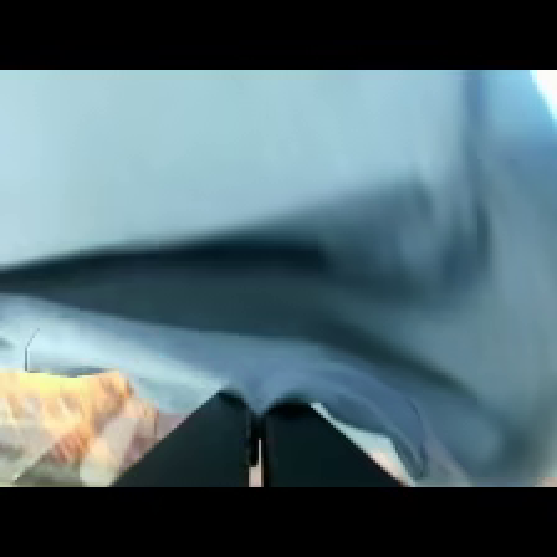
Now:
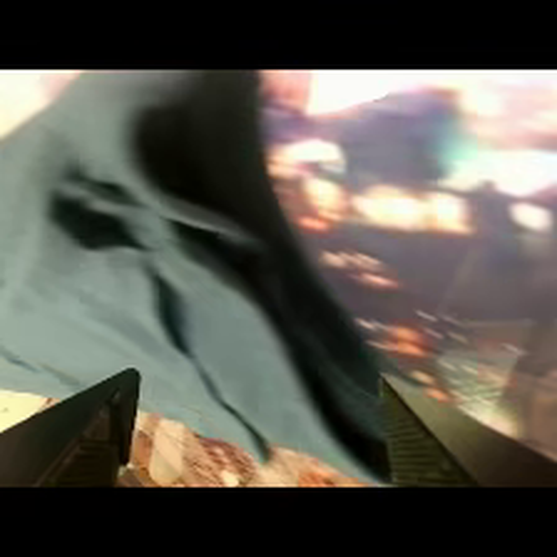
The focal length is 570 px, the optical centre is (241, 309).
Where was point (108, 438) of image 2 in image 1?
on the gripper
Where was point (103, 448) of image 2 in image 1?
on the gripper
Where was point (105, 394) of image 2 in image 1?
on the gripper
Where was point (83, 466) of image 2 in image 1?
on the gripper
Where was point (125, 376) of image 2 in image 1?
on the gripper
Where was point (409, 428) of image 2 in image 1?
on the gripper
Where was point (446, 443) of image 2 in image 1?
on the gripper
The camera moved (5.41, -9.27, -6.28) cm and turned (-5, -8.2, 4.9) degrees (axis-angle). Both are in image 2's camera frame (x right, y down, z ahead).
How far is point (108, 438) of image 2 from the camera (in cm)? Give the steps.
In image 1: it moves with the camera, so can't triangulate
Depth by eye ≈ 14.6 cm
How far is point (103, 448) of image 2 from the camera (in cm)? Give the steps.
In image 1: it moves with the camera, so can't triangulate
Depth by eye ≈ 14.2 cm
